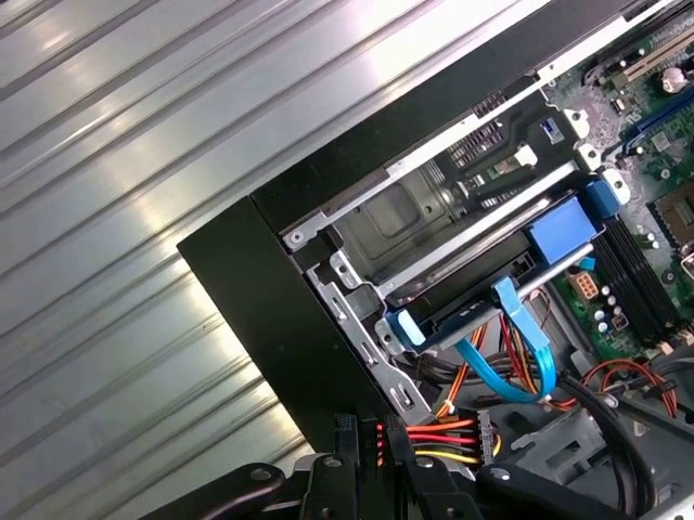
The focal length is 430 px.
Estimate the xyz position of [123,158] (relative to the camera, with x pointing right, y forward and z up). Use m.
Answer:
(-0.178, 0.339, 0.085)

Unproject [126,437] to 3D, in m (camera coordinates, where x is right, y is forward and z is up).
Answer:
(-0.178, 0.343, -0.138)

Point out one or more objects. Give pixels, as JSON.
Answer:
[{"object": "blue data cable", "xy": [484, 372]}]

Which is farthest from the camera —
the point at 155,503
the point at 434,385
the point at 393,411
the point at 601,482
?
the point at 155,503

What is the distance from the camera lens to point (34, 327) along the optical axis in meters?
0.339

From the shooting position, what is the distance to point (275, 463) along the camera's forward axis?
34.8 centimetres

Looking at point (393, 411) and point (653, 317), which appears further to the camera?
point (653, 317)

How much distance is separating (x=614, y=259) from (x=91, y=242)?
1.358 ft

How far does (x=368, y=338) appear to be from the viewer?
0.583 ft

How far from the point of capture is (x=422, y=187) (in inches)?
13.59

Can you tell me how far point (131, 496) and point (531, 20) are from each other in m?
0.417

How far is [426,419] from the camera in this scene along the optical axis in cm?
18.1

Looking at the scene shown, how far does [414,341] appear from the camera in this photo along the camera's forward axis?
184mm

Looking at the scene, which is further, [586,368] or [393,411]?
[586,368]

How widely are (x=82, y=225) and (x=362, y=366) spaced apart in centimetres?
28.2

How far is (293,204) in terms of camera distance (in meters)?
0.170

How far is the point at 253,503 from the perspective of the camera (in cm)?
9.4

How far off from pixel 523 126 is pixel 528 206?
0.161 feet
